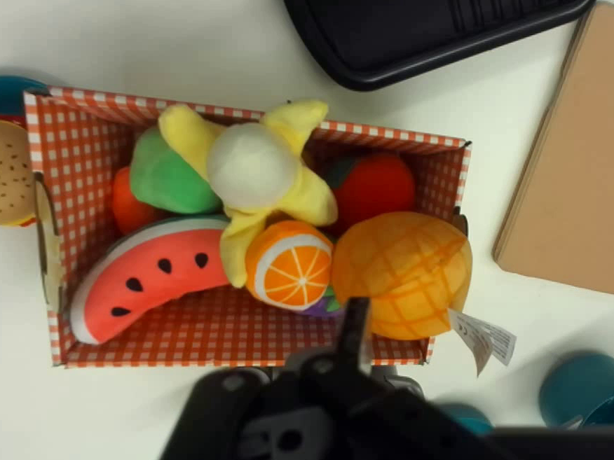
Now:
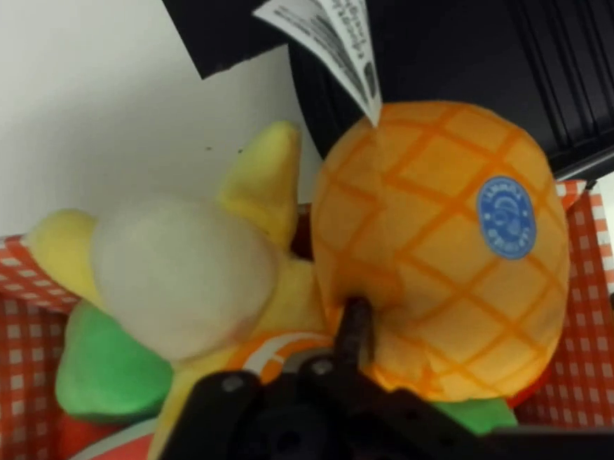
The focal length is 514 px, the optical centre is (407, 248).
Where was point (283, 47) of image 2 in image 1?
out of view
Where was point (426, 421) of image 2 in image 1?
on the gripper
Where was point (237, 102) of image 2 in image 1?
out of view
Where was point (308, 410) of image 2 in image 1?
on the gripper
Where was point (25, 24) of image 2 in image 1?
out of view
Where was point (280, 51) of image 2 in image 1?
out of view
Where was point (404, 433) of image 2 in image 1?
on the gripper
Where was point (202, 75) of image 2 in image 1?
out of view
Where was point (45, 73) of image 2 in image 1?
out of view
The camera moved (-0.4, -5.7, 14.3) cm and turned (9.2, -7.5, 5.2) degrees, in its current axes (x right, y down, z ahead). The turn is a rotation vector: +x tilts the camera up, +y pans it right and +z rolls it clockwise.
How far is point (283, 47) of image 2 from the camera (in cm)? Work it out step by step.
Match in image 1: out of view, so can't triangulate
Depth ≈ 26.7 cm
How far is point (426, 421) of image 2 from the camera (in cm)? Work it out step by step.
Match in image 1: it moves with the camera, so can't triangulate
Depth ≈ 9.0 cm
